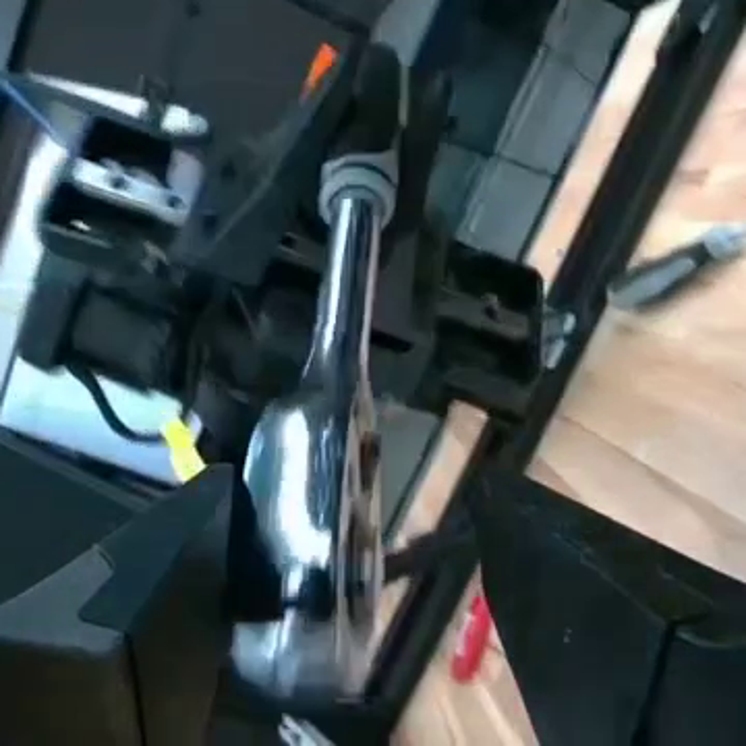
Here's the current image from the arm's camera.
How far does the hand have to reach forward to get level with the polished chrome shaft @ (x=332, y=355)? approx. 23 millimetres
